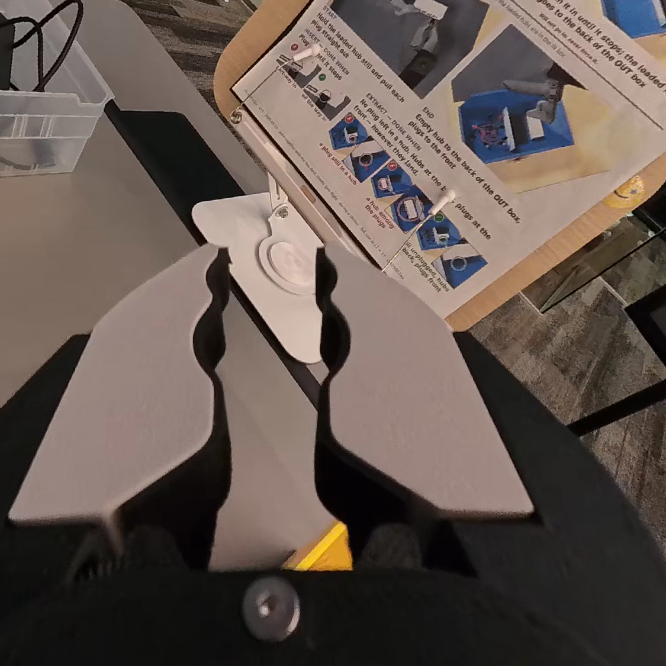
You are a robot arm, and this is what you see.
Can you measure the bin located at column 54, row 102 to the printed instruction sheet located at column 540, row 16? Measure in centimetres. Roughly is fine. I'd say 38 centimetres.
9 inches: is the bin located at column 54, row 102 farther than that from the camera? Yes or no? Yes
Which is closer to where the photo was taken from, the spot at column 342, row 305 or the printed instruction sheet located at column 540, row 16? I'd say the spot at column 342, row 305.
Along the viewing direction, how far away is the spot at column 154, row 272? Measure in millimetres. The spot at column 154, row 272 sits about 438 millimetres away.
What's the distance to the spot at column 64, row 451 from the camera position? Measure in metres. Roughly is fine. Estimated at 0.07 metres.
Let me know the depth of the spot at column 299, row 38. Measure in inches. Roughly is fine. Depth: 16 inches.
